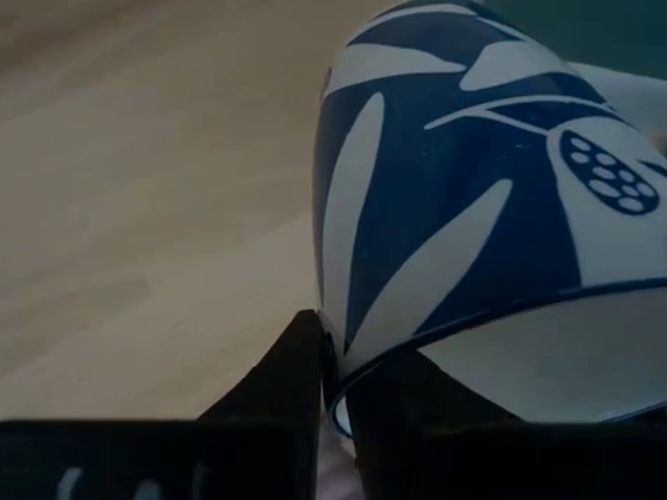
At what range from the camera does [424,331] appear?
2.73 inches

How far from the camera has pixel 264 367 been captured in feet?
0.24

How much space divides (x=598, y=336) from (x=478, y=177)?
0.208ft

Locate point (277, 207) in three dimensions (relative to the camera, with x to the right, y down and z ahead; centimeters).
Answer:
(-2.6, -1.9, 20.3)

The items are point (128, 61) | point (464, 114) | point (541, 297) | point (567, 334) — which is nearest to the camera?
point (541, 297)

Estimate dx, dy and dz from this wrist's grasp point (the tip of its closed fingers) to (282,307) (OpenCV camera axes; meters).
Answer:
(-0.029, 0.012, 0.136)

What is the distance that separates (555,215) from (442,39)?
0.06 metres

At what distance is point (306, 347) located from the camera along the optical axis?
8.2 centimetres

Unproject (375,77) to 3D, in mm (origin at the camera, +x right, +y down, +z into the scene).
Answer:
(10, -41, 108)

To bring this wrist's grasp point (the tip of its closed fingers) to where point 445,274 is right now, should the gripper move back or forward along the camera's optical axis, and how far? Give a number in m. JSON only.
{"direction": "back", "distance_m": 0.038}

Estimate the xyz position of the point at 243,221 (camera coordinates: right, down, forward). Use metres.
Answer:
(-0.040, -0.013, 0.198)

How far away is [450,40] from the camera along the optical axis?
109 millimetres

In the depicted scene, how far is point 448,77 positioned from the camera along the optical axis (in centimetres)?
10.0

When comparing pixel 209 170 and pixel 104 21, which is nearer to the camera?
pixel 104 21

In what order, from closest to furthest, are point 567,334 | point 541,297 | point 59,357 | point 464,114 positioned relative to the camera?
point 541,297
point 464,114
point 567,334
point 59,357

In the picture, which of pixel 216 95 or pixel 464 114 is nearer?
pixel 464 114

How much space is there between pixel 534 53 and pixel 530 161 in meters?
0.04

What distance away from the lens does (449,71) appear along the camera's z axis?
0.10m

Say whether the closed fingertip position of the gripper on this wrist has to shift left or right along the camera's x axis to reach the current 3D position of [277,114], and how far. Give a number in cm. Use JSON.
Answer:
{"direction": "left", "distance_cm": 2.3}

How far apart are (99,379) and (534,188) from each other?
208 millimetres

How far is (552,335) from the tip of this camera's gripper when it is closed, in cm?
5.7

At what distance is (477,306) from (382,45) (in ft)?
0.26

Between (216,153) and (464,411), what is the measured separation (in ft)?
0.46

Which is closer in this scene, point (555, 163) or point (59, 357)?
point (555, 163)

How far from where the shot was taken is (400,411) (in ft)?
0.21

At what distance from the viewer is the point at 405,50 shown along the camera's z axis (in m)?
0.11

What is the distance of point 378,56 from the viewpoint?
11.4cm
